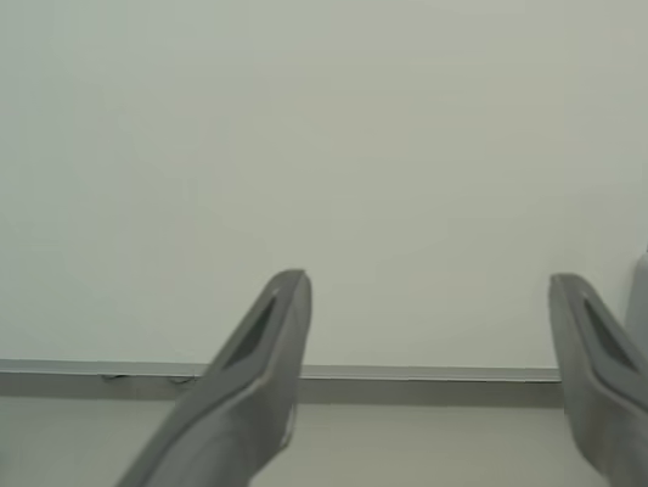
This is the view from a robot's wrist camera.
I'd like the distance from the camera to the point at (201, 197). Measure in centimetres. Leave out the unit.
62.9

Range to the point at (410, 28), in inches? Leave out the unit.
20.4

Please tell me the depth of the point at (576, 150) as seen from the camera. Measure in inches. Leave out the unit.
21.3

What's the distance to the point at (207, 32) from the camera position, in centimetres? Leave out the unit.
54.9

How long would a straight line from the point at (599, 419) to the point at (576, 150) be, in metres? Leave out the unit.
0.516

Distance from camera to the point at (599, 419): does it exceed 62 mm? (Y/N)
Y

